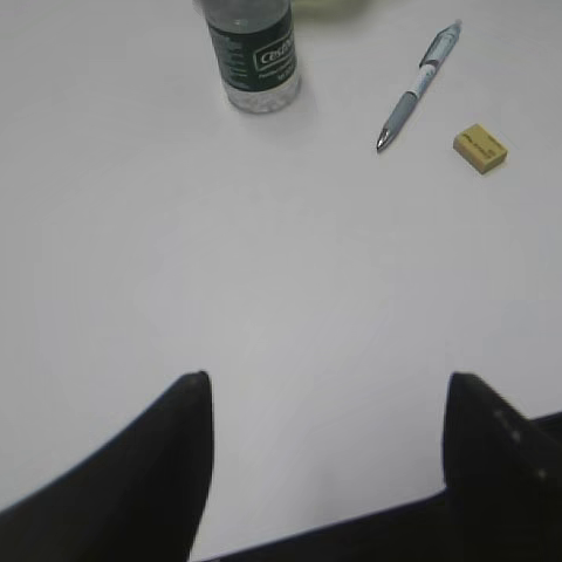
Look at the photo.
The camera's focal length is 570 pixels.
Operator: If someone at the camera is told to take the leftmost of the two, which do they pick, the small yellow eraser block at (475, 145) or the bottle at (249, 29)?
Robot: The bottle
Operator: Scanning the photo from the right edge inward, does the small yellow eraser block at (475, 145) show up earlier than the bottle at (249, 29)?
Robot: Yes
